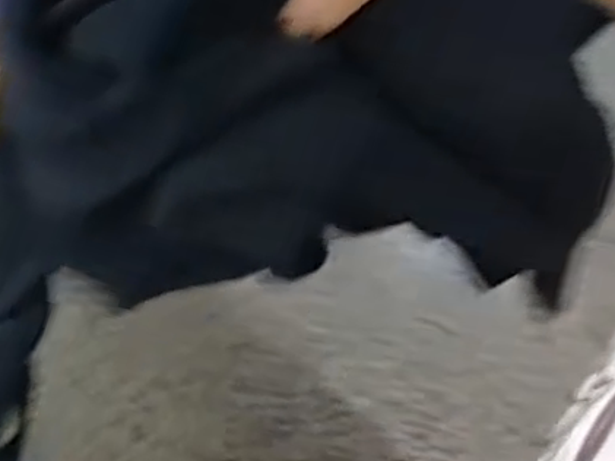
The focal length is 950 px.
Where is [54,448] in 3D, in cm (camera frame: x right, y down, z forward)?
(-32.3, 27.7, 121.5)

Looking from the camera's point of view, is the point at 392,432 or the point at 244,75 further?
the point at 392,432

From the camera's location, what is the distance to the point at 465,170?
1.300 ft

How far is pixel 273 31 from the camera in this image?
0.366 metres

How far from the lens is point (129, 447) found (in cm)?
123.3

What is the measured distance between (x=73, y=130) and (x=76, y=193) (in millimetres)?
30

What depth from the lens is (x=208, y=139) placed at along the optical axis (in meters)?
0.349

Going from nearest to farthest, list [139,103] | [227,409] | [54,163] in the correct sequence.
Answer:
[139,103] < [54,163] < [227,409]

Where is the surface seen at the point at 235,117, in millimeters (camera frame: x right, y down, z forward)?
(-26, -41, 347)

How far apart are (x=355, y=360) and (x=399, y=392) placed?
7.0 cm

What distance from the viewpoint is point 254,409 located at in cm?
127.0

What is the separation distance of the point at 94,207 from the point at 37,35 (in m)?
0.072

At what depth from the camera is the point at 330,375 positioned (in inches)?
51.10

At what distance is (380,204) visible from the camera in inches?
14.91

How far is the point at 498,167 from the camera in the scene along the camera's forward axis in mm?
406

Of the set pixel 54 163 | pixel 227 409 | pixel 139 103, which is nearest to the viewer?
pixel 139 103

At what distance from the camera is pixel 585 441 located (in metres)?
0.339

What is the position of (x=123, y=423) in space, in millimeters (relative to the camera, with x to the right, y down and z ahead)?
(-240, 250, 1245)

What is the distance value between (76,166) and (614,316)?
1.107m

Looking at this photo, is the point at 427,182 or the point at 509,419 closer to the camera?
the point at 427,182

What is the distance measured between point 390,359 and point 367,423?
0.094 metres

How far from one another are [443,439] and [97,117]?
1007mm

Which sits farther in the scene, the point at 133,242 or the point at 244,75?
the point at 133,242
